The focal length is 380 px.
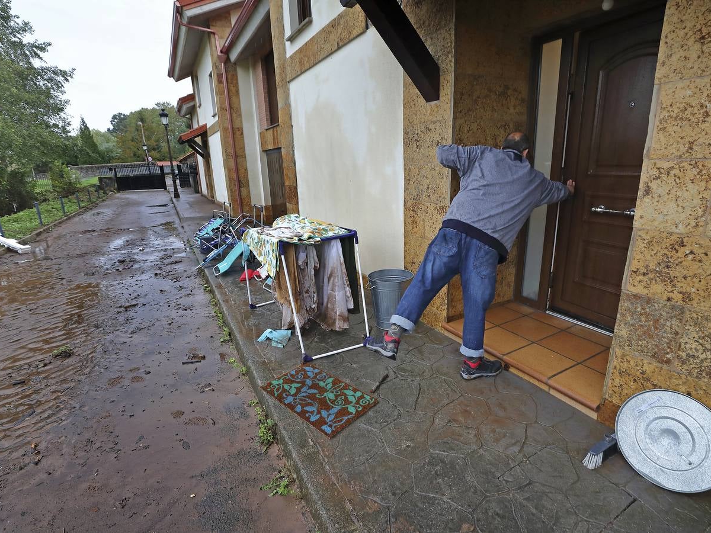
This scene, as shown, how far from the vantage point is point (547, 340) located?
10.8ft

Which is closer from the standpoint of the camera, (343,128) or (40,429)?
(40,429)

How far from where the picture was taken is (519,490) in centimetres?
200

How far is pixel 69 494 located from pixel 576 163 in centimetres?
455

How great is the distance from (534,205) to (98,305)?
624 cm

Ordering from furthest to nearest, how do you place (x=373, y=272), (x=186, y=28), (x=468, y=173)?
(x=186, y=28)
(x=373, y=272)
(x=468, y=173)

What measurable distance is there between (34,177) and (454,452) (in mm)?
28388

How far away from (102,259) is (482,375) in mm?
9157

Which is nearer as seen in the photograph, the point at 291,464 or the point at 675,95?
the point at 675,95

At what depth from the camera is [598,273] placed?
129 inches

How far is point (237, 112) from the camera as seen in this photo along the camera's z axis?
37.5 ft

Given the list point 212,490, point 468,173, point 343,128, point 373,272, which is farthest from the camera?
point 343,128

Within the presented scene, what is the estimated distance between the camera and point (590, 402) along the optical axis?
2478 mm

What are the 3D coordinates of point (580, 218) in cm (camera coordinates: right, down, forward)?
(202, -43, 334)

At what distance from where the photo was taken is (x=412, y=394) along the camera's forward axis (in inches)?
114

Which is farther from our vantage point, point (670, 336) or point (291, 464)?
point (291, 464)

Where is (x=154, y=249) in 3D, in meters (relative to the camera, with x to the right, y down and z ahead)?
(-5.22, -0.46, 9.98)

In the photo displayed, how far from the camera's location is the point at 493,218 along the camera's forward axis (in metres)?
2.76

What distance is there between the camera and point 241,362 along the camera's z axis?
403cm

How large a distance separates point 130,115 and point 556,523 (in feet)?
300

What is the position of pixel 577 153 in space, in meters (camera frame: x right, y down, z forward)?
(1.96, -1.00, 3.28)

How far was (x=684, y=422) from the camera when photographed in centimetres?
193

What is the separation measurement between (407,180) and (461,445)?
261 cm
